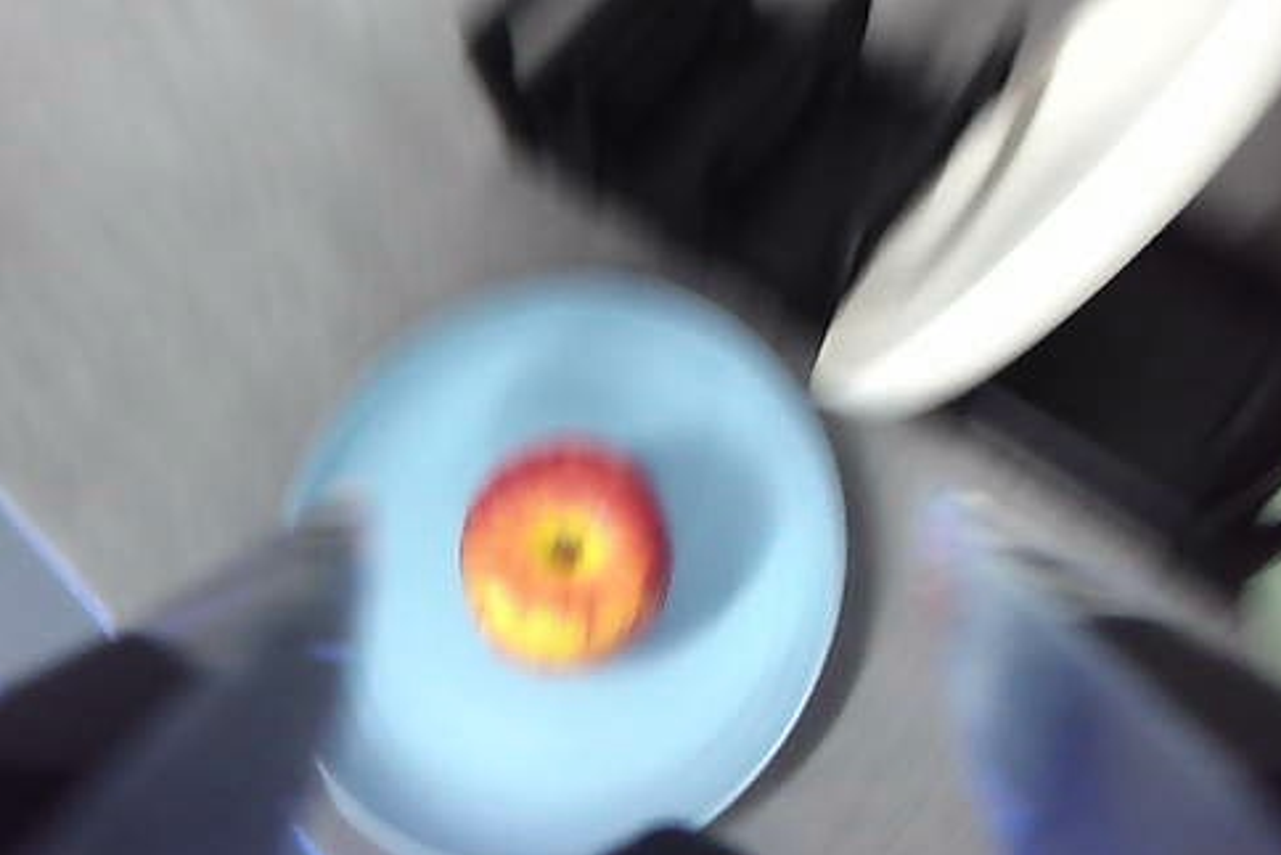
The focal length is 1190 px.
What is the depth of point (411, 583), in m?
0.427
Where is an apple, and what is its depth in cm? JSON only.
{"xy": [562, 554], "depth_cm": 36.1}
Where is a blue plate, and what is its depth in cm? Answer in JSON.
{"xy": [713, 718], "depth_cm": 38.7}
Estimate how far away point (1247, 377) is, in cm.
41.2
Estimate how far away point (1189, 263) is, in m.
0.433
